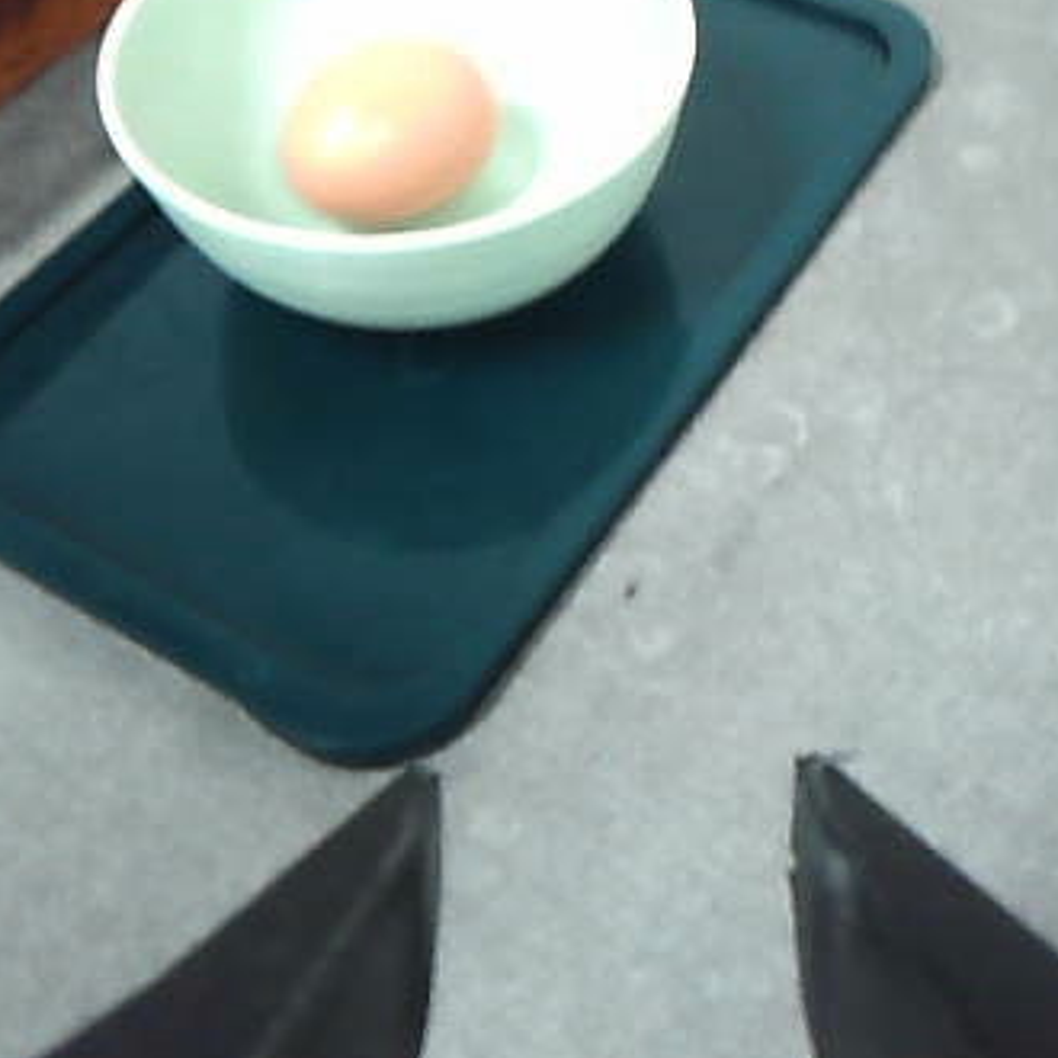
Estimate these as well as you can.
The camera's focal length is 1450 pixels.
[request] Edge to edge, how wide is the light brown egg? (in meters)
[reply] ~0.054 m
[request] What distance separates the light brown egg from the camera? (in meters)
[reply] ~0.344 m
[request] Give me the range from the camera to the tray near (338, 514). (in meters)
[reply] ~0.324 m
